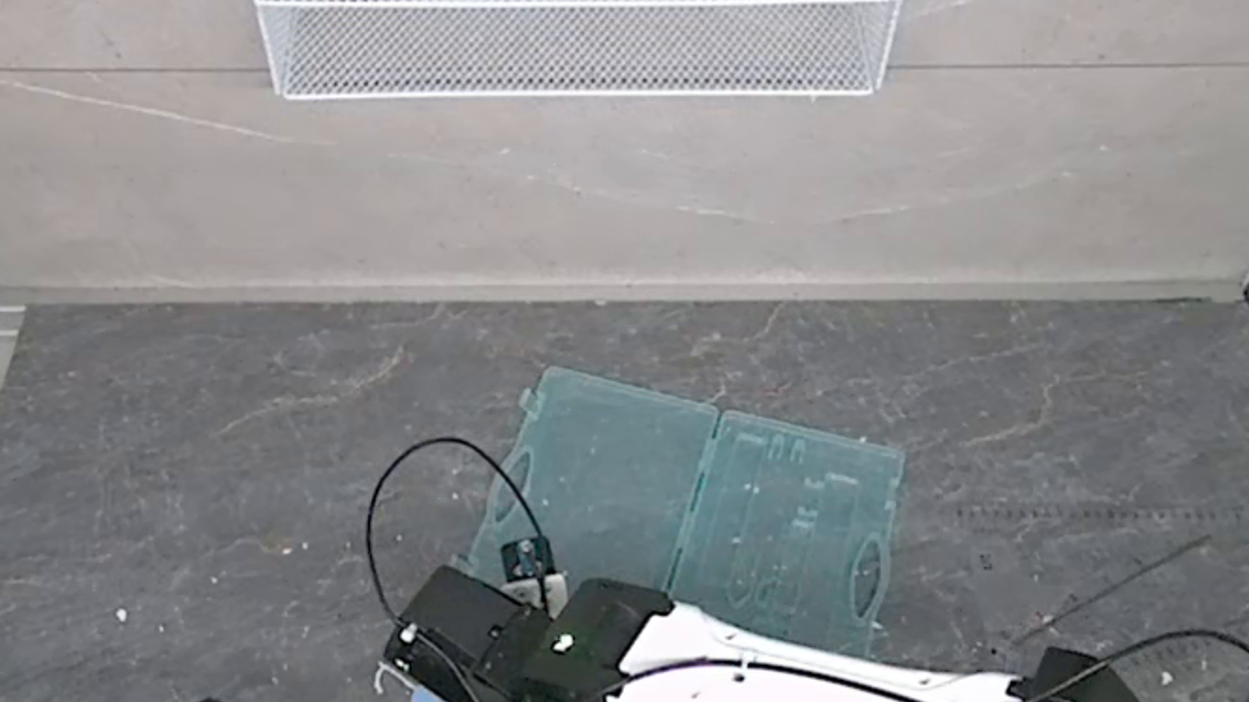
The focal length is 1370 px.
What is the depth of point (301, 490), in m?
1.10
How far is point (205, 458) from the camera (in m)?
1.12
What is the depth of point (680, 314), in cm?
122.1
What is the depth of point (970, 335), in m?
1.21
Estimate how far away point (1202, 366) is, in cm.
119.0
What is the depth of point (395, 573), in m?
1.05
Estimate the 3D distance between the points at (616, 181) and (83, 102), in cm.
44.3
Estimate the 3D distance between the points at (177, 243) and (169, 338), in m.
0.09
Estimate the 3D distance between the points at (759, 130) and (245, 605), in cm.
56.2
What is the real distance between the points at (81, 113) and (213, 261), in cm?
18.9
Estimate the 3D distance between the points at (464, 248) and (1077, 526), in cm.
56.4
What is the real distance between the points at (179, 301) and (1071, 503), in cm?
78.8
